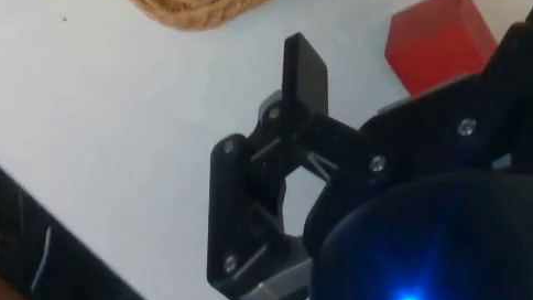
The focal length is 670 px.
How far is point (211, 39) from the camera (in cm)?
45.7
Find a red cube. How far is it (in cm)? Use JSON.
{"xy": [439, 40], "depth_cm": 37.1}
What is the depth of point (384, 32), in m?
0.431
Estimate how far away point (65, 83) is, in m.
0.503
